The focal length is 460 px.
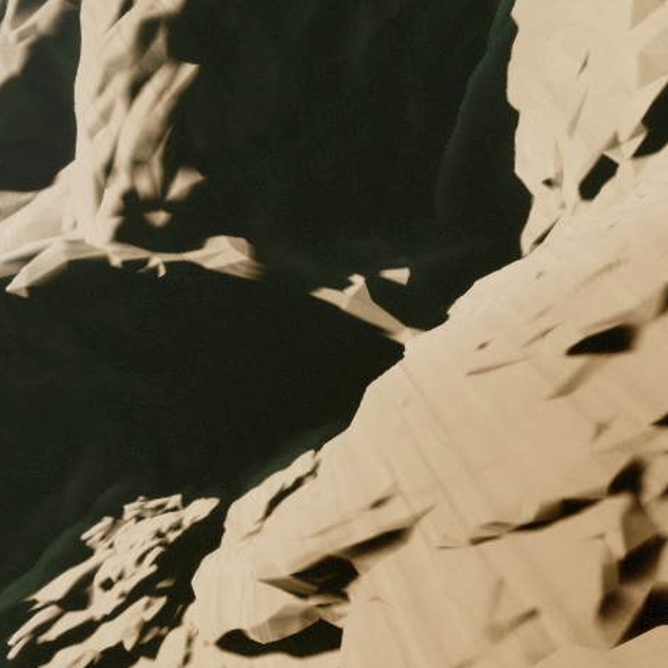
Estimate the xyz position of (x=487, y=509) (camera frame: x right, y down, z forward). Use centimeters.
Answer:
(285, 334, 873)

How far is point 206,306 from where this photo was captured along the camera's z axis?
65.5ft

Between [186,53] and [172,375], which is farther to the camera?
[186,53]

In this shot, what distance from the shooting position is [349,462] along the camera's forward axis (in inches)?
457

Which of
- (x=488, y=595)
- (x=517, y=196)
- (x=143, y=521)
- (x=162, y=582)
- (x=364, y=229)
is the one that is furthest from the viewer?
(x=364, y=229)

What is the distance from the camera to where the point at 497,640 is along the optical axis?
7.35 metres

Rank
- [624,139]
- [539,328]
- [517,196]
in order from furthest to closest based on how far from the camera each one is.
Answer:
1. [517,196]
2. [624,139]
3. [539,328]

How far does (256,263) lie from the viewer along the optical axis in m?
19.0

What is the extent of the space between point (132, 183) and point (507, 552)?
21885 millimetres

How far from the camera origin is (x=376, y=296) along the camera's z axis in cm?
1836

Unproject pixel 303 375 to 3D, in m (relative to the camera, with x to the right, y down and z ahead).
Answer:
(-1.27, 1.73, 18.47)

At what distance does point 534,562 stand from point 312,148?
2126 centimetres

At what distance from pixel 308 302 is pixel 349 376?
3550mm

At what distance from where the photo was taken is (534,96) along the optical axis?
17490 mm

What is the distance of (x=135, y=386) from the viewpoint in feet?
68.3

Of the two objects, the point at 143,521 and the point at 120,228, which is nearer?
the point at 143,521

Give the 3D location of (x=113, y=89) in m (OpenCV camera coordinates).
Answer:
(-10.91, -11.99, 22.46)

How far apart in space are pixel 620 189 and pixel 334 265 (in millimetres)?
10207

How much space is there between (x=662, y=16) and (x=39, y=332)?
2355 cm

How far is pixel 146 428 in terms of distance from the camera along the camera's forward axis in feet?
66.4

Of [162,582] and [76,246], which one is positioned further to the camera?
[76,246]

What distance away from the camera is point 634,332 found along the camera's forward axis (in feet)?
31.2

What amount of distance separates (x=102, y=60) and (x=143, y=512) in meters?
21.6
